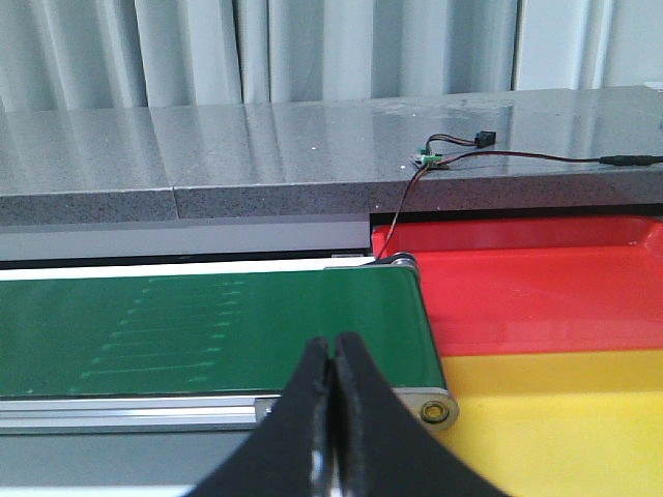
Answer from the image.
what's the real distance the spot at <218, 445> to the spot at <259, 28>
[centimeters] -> Best guess: 104.1cm.
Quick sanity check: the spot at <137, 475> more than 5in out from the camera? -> Yes.
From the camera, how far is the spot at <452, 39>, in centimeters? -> Its depth is about 114.0cm.
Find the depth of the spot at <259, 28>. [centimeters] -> About 115.9cm from the camera.
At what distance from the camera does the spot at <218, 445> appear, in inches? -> Around 12.2in.
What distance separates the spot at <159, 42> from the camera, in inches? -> I'd estimate 46.8in.
